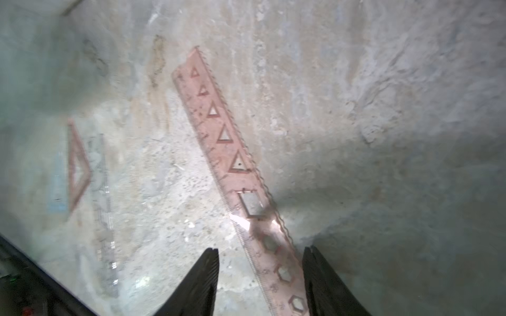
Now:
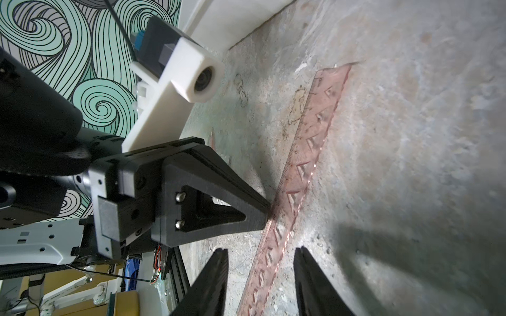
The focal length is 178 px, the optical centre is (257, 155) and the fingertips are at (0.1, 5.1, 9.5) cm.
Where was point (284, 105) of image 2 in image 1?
[147, 58]
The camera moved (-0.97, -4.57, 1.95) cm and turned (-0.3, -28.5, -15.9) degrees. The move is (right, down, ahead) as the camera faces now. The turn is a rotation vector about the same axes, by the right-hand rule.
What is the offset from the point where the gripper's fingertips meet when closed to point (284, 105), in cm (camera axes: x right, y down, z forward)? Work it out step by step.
In image 1: (147, 58)
Lens distortion: small
Without the rotation = (147, 58) rotated by (0.3, 28.5, 15.9) degrees = (272, 57)
Parallax in y = 57 − 105 = -48 px
Pixels from centre = 57 − 155 = -98 px
Depth = (focal length × move down − pixels from centre × move ahead) / parallax = (178 × (-4.57) − (-98) × 1.95) / (-48) = (-813.46 − (-191.1)) / (-48) = -622.36 / (-48) = 13.0 cm
Right of the camera ≈ 2.0 cm
Down from the camera ≈ -3.4 cm
From the fingertips = (right, down, depth) − fingertips = (2.0, -3.4, 13.0) − (0.1, 5.1, 9.5) = (1.9, -8.5, 3.5) cm
Between the fingers? no
